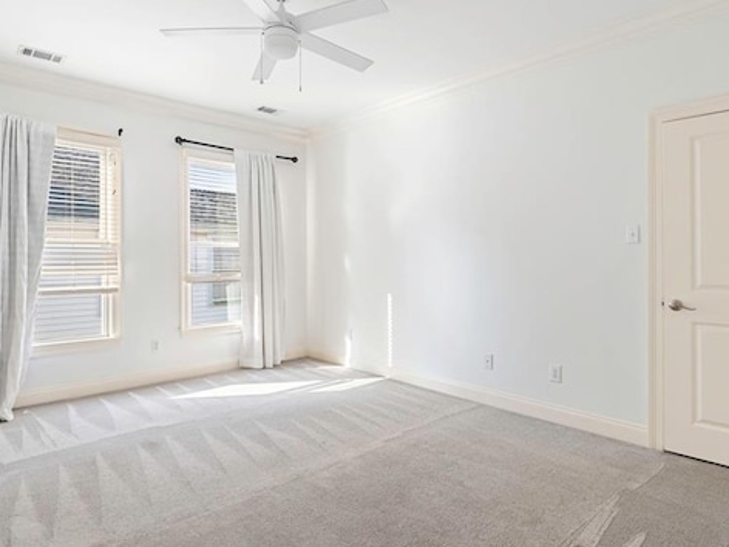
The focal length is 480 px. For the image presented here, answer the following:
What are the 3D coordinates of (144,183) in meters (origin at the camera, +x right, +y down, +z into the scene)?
(-2.14, -0.87, 4.61)

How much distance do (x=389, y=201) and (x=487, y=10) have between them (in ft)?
7.13

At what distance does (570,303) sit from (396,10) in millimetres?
2345

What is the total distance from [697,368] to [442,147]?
2.59m

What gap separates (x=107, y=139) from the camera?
4.37 meters

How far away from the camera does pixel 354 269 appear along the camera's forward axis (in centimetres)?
540

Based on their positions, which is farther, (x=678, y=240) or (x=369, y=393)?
(x=369, y=393)

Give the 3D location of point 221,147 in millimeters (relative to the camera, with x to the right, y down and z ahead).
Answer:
(-1547, -1357, 5164)

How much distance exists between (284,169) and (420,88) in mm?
2034

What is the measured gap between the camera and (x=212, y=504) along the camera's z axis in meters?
2.39

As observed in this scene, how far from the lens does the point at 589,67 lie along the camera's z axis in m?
3.46

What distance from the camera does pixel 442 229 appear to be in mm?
4444

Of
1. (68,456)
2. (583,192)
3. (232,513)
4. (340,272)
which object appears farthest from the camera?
(340,272)

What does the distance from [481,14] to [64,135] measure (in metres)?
3.55

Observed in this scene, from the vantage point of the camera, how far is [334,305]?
5657mm

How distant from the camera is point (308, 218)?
597 cm

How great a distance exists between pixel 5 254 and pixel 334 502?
10.6 ft

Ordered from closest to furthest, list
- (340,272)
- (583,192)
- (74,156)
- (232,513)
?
(232,513) → (583,192) → (74,156) → (340,272)

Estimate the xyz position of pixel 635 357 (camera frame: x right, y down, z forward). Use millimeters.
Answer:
(1801, 561, 3263)

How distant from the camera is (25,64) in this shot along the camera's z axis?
373cm

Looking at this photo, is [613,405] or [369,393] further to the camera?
[369,393]

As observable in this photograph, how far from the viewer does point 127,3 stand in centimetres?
289
